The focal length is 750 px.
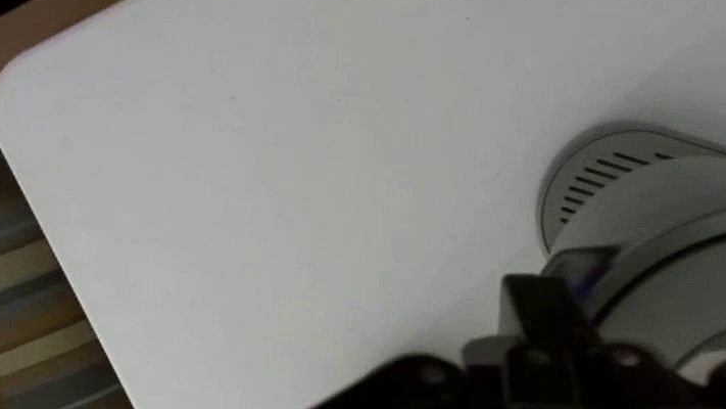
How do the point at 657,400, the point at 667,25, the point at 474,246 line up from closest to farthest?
the point at 657,400, the point at 667,25, the point at 474,246

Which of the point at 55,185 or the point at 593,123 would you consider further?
the point at 55,185

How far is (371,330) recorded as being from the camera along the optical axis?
0.50 meters

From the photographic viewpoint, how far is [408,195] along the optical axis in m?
0.48

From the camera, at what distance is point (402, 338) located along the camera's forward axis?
1.640ft

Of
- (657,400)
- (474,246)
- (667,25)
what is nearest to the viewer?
(657,400)

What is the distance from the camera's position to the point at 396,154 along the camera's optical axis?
0.48 m

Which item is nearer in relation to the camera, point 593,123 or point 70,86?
point 593,123

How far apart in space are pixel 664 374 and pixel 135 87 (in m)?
0.45

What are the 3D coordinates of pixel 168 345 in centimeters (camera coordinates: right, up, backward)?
(-13.7, -10.0, -53.4)

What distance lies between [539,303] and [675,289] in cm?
4.2

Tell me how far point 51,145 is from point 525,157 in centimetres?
31.8

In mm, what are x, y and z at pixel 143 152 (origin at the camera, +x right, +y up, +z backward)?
(-146, 34, -512)

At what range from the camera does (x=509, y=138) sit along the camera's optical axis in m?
0.46

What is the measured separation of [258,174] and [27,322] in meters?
0.27

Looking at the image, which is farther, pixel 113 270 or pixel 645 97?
pixel 113 270

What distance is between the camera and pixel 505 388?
0.12m

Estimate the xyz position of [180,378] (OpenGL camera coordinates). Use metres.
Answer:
(-0.130, -0.125, -0.538)

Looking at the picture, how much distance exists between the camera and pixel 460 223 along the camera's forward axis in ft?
1.57

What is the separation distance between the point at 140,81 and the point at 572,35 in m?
0.28

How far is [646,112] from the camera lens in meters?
0.44

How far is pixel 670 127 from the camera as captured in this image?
44.3cm

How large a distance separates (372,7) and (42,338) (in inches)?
15.15
